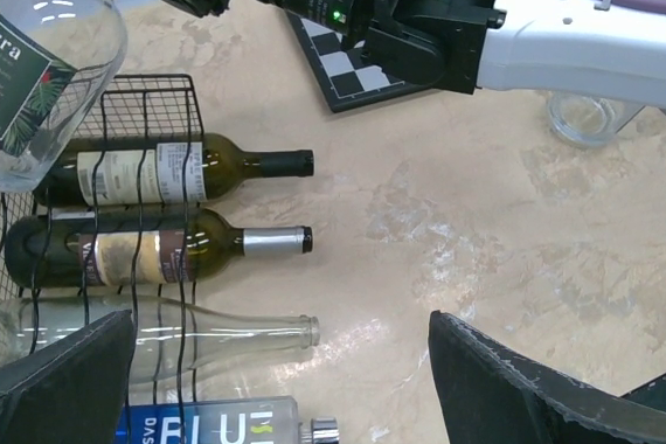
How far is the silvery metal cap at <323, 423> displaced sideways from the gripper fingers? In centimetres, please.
About 2.1 centimetres right, I think.
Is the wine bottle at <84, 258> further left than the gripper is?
Yes.
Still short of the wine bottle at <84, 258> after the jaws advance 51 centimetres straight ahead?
No.
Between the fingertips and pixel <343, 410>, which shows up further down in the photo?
Pixel <343, 410> is further down in the photo.
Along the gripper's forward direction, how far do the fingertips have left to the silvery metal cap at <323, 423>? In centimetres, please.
About 8.8 centimetres, forward only.
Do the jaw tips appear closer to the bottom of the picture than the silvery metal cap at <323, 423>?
No.
